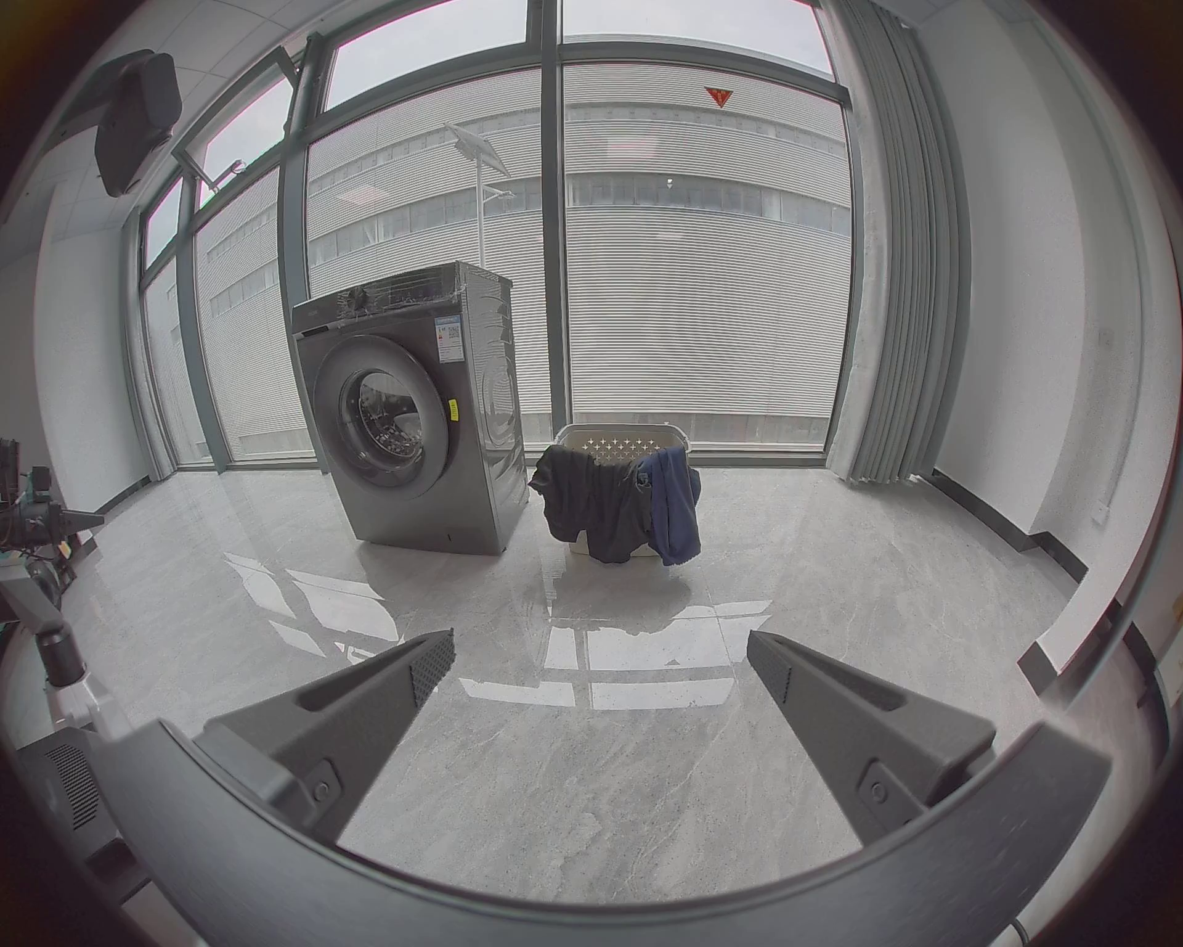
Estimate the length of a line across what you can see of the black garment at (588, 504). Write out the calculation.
Actual span ≈ 28.4 cm
Endpoints: (541, 495), (651, 518)
Span in pixels = sqrt((651 - 541)^2 + (518 - 495)^2) = 112 px
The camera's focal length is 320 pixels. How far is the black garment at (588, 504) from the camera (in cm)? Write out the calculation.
Depth = focal length * actual span / span in pixels = 320 * 28.4 / 112 = 81.1 cm
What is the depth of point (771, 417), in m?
1.525
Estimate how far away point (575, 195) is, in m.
1.124
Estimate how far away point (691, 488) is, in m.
0.818
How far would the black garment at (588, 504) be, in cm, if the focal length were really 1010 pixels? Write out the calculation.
Depth = focal length * actual span / span in pixels = 1010 * 28.4 / 112 = 256.1 cm
